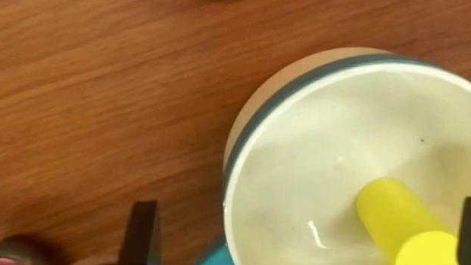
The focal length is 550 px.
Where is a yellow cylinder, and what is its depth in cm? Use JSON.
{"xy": [414, 240], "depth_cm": 23.3}
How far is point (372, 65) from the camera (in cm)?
20.8
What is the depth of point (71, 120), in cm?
27.7
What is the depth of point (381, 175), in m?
0.284
